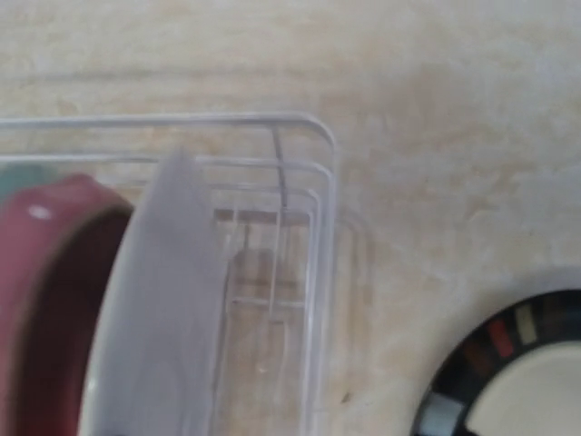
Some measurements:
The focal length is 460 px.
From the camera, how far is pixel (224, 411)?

292 millimeters

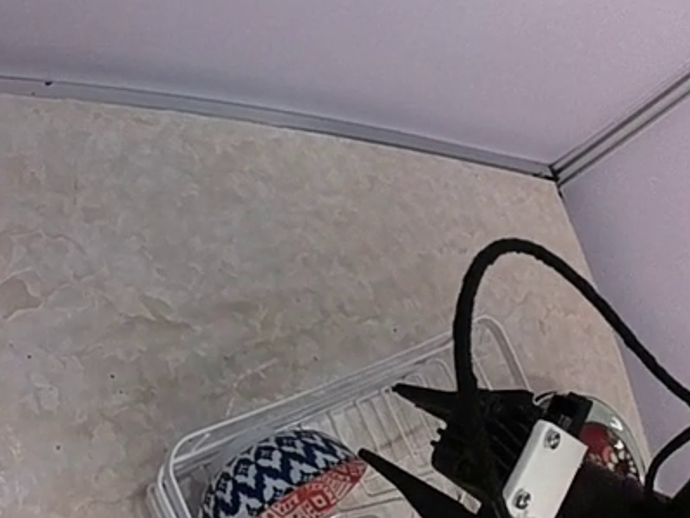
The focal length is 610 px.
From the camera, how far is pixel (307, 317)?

533 millimeters

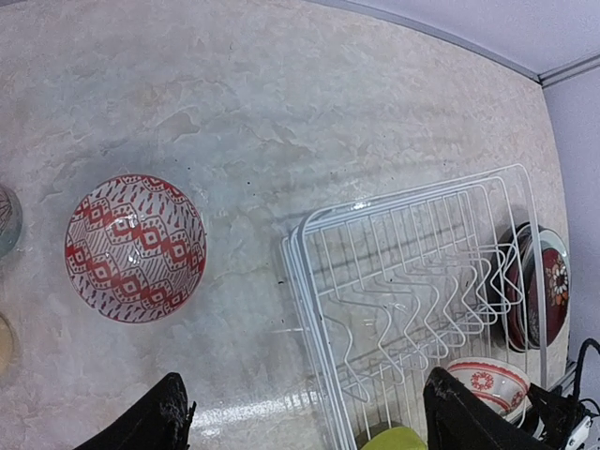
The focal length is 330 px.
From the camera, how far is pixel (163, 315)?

235 millimeters

